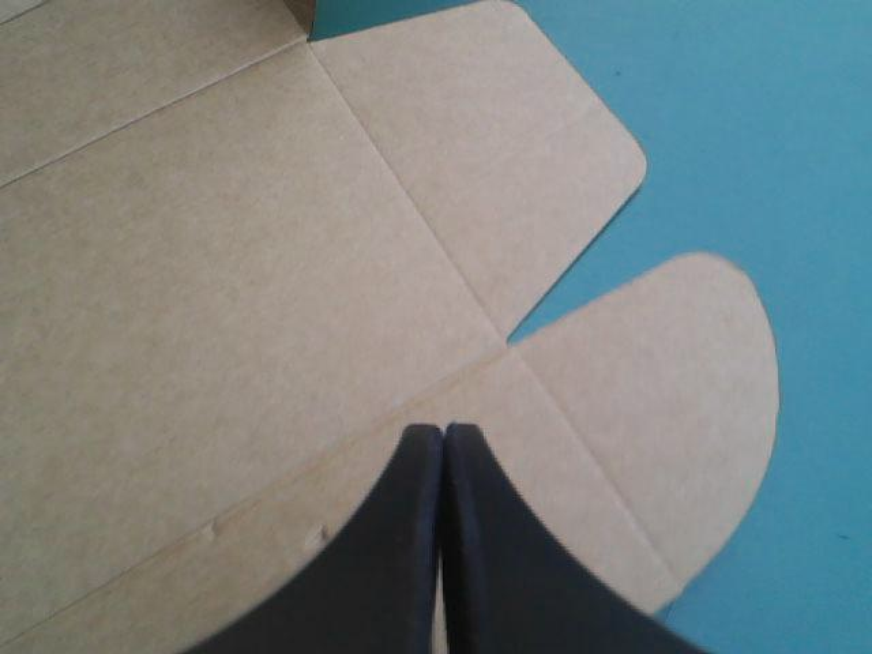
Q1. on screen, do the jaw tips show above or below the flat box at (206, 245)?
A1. below

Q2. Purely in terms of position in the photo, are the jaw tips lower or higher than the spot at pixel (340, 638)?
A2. higher

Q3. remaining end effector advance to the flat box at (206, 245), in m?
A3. 0.170 m

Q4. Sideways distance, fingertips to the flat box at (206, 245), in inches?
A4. left 3.9 in

